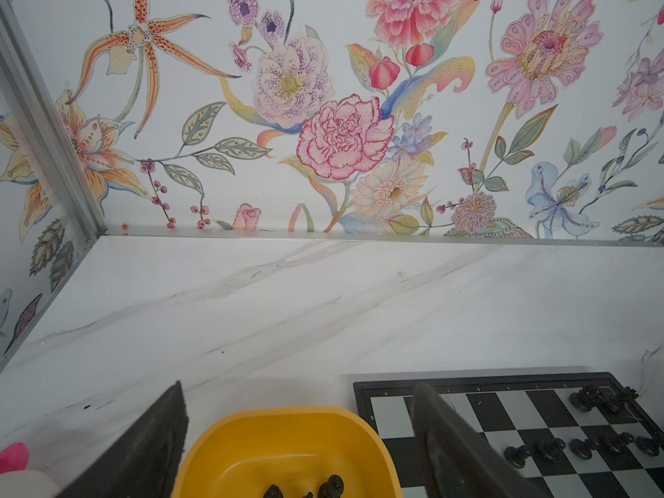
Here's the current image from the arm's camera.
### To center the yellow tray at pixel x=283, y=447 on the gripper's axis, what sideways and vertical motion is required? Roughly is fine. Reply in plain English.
It's 1 cm left and 19 cm down in the gripper's frame.

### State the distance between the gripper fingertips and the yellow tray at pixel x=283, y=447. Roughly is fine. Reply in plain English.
Roughly 21 cm.

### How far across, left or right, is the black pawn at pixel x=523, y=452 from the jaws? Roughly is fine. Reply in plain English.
Maybe 21 cm right.

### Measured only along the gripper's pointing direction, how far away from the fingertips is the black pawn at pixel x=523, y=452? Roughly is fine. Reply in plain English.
8 cm along the approach axis.

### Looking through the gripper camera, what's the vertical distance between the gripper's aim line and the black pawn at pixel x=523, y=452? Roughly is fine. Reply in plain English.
Jog 19 cm down.

